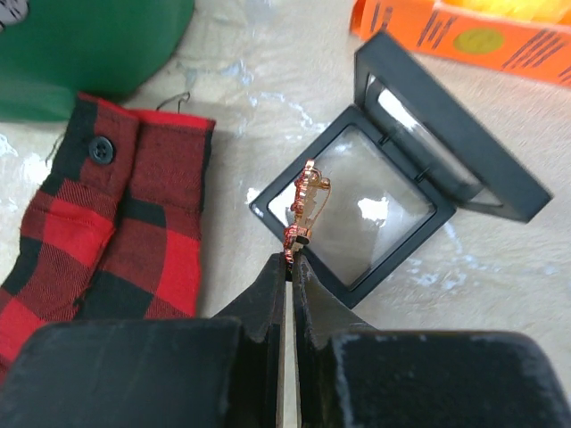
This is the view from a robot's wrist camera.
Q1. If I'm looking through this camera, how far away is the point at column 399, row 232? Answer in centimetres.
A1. Around 17.2 cm

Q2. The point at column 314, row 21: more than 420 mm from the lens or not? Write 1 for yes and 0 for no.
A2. 0

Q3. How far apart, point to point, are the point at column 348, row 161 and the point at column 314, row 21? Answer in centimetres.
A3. Around 7.3 cm

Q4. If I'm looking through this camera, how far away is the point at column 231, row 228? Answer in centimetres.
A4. Around 18.2 cm

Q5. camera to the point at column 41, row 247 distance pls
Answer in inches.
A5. Around 7.0 in

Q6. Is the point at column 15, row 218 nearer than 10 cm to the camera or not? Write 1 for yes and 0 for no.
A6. 0

